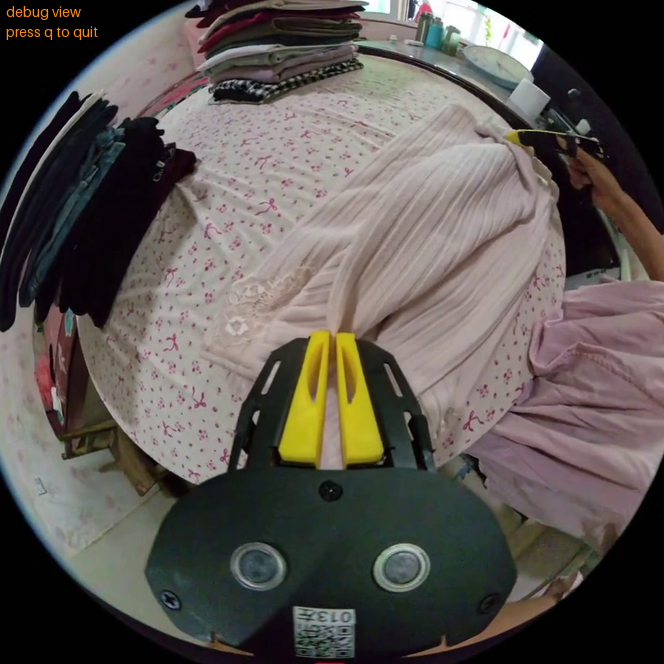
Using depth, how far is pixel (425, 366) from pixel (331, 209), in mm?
201

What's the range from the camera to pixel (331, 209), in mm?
207

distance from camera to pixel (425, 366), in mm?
187

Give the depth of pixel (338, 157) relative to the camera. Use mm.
231

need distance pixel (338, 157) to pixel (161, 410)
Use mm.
467

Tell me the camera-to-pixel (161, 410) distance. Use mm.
228

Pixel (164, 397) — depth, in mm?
228

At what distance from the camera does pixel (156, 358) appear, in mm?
231

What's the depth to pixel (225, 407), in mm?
222

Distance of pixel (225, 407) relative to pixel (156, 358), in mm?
141

